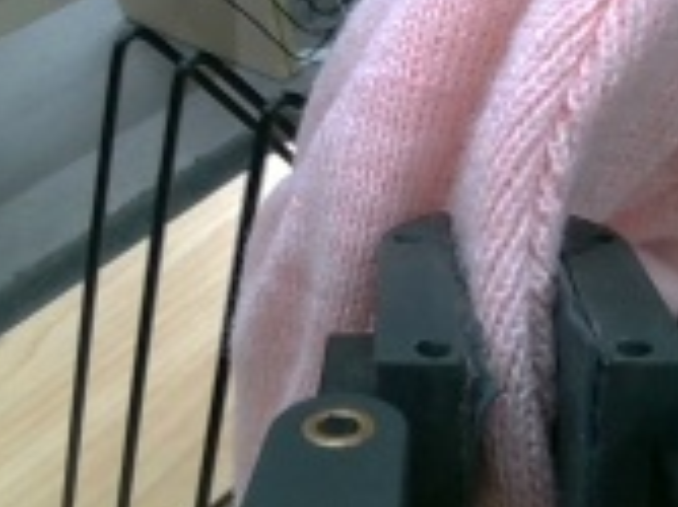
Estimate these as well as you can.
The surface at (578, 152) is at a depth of 9.1 centimeters.
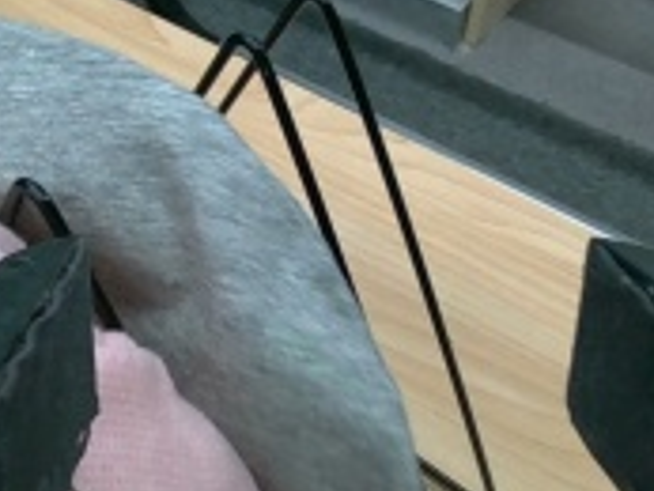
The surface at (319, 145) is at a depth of 43.1 centimeters.
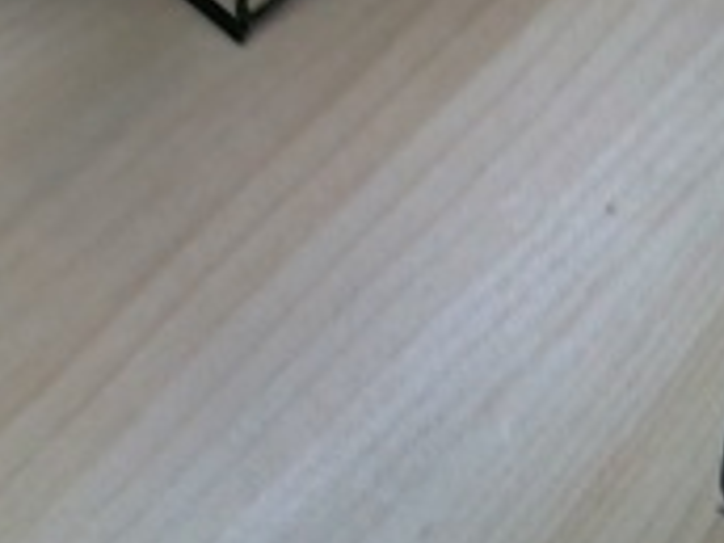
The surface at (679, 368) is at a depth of 19.4 centimeters.
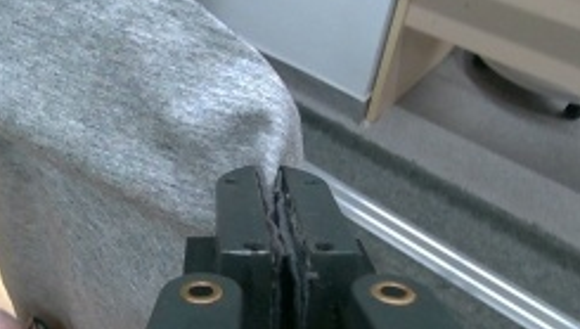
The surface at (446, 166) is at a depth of 145.2 centimeters.
